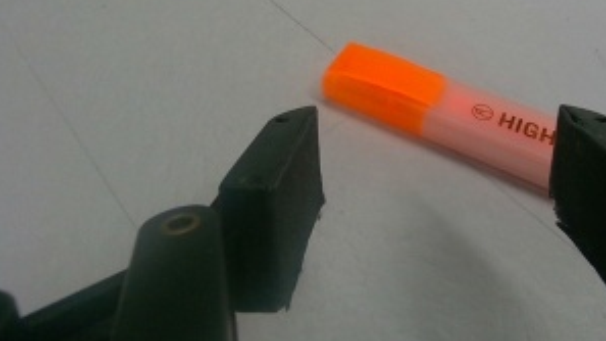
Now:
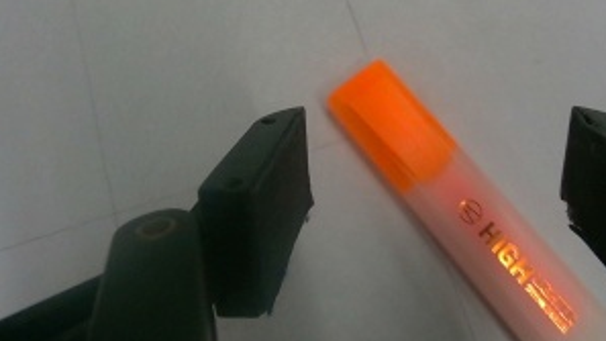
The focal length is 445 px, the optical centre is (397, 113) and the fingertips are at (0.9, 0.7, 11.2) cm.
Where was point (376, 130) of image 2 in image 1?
[375, 82]
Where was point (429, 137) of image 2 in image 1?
[420, 75]
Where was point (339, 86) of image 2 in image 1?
[327, 68]
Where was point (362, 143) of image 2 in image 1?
[366, 107]
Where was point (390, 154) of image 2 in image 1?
[393, 95]
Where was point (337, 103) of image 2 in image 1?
[332, 80]
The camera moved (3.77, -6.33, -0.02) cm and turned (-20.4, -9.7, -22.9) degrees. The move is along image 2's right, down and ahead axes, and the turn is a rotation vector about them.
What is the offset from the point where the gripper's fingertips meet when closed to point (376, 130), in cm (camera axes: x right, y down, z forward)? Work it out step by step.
Match in image 1: (375, 82)
Lens distortion: small
Corrected for the turn = (375, 82) rotated by (20.4, 9.7, 22.9) degrees = (500, -77)
Parallax in y = -77 - 130 = -207 px
Pixels from centre = -77 - 113 = -190 px
Depth = (focal length * move down - pixels from centre * move ahead) / parallax = (445 * (-6.33) - (-190) * (-0.02)) / (-207) = (-2816.85 - 3.8) / (-207) = -2820.65 / (-207) = 13.6 cm
Right of the camera = (x - centre x) * depth / focal length = (376 - 397) * 13.6 / 445 = -0.6 cm
Down from the camera = (y - centre y) * depth / focal length = (130 - 113) * 13.6 / 445 = 0.5 cm
From the fingertips = (right, down, depth) - fingertips = (-0.6, 0.5, 13.6) - (0.9, 0.7, 11.2) = (-1.5, -0.2, 2.4) cm
Between the fingers? no
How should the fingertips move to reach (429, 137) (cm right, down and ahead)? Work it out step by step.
Match in image 1: (420, 75)
Lens distortion: small
Corrected for the turn = (420, 75) rotated by (20.4, 9.7, 22.9) degrees = (551, -66)
Parallax in y = -66 - 137 = -203 px
Pixels from centre = -66 - 113 = -179 px
Depth = (focal length * move down - pixels from centre * move ahead) / parallax = (445 * (-6.33) - (-179) * (-0.02)) / (-203) = (-2816.85 - 3.58) / (-203) = -2820.43 / (-203) = 13.9 cm
Right of the camera = (x - centre x) * depth / focal length = (429 - 397) * 13.9 / 445 = 1.0 cm
Down from the camera = (y - centre y) * depth / focal length = (137 - 113) * 13.9 / 445 = 0.7 cm
From the fingertips = (right, down, depth) - fingertips = (1.0, 0.7, 13.9) - (0.9, 0.7, 11.2) = (0.1, 0.0, 2.7) cm
Between the fingers? no
